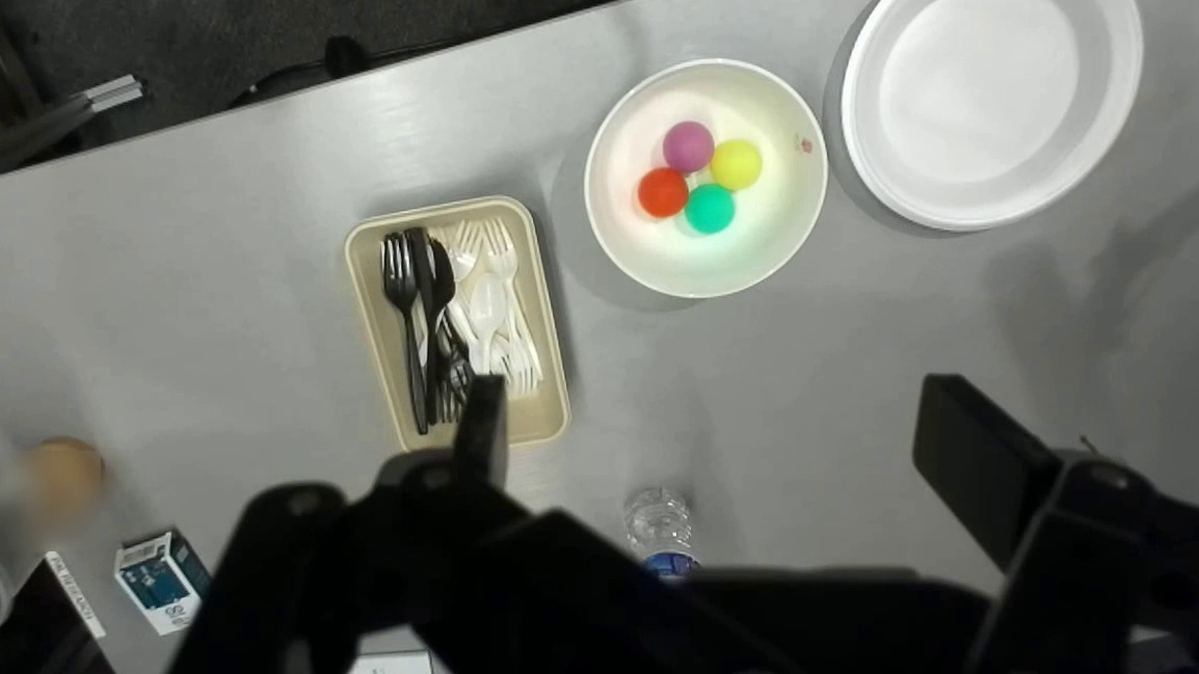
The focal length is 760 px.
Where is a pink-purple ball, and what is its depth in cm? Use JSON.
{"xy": [689, 147], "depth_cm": 58.4}
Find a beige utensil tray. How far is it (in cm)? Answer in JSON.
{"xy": [556, 400], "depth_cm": 67.9}
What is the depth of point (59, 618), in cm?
81.8
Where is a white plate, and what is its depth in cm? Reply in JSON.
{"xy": [1120, 83], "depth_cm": 58.1}
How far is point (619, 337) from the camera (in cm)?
68.5
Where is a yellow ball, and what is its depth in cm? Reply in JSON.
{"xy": [736, 166], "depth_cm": 58.6}
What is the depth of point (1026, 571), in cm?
8.8
